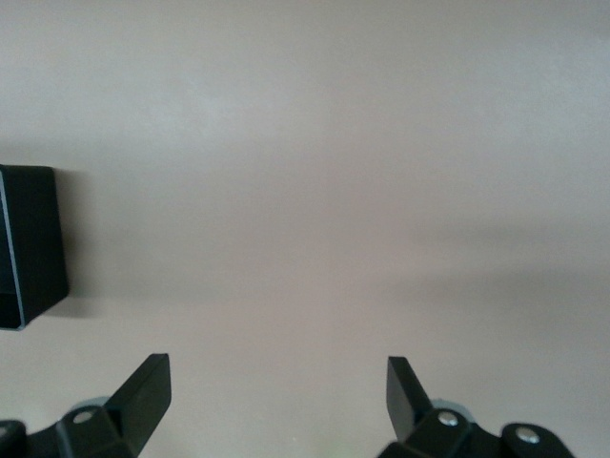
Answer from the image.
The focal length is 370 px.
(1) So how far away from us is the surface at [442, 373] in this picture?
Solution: approx. 587 millimetres
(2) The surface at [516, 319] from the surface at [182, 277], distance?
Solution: approx. 526 millimetres
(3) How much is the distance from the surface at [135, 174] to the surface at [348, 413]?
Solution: approx. 523 millimetres
